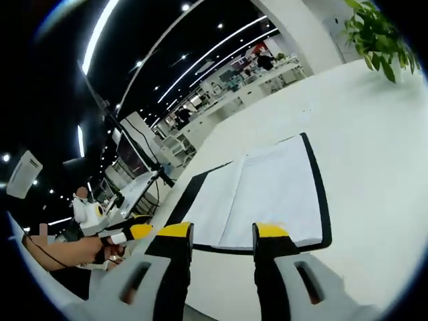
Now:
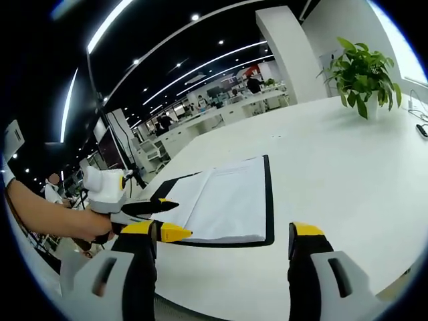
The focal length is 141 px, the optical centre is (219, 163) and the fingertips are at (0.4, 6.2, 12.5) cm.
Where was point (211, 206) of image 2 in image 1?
[253, 201]
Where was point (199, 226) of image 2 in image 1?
[242, 228]
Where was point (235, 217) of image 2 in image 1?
[286, 211]
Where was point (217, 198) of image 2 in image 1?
[258, 191]
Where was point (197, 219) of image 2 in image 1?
[239, 219]
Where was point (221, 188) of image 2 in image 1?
[260, 178]
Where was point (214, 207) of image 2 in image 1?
[257, 202]
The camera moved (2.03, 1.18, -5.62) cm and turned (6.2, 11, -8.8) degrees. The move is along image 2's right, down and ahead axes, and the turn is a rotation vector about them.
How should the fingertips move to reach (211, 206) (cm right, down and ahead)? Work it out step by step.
Same point in image 1: (253, 201)
Lens distortion: small
Corrected for the turn = (253, 201) rotated by (-6.2, -11, 8.8) degrees = (219, 220)
Parallax in y = 220 - 206 = 14 px
Pixels from centre = 220 - 163 = 57 px
Depth = (focal length * move down - pixels from centre * move ahead) / parallax = (141 * 1.18 - 57 * (-5.62)) / 14 = (166.38 - (-320.34)) / 14 = 486.72 / 14 = 34.8 cm
Right of the camera ~ -2.0 cm
Down from the camera ~ 10.9 cm
From the fingertips = (right, down, depth) - fingertips = (-2.0, 10.9, 34.8) - (0.4, 6.2, 12.5) = (-2.4, 4.7, 22.3) cm
Would closing now pinch that exact spot? no
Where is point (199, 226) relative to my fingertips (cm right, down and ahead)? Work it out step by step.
Same point in image 1: (242, 228)
Lens distortion: small
Corrected for the turn = (242, 228) rotated by (-6.2, -11, 8.8) degrees = (203, 248)
Parallax in y = 248 - 226 = 22 px
Pixels from centre = 248 - 163 = 85 px
Depth = (focal length * move down - pixels from centre * move ahead) / parallax = (141 * 1.18 - 85 * (-5.62)) / 22 = (166.38 - (-477.7)) / 22 = 644.08 / 22 = 29.3 cm
Right of the camera ~ -4.5 cm
Down from the camera ~ 14.1 cm
From the fingertips = (right, down, depth) - fingertips = (-4.5, 14.1, 29.3) - (0.4, 6.2, 12.5) = (-4.9, 7.9, 16.8) cm
Would closing now pinch that exact spot? no
